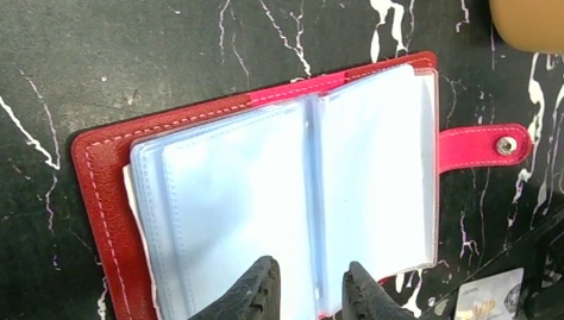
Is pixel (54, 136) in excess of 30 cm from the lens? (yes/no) no
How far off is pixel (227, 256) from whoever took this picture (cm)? 16.7 cm
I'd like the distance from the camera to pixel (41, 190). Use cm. 13.8 cm
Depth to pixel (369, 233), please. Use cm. 21.4 cm
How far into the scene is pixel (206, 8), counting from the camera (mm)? 157 mm
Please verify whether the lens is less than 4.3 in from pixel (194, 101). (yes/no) no
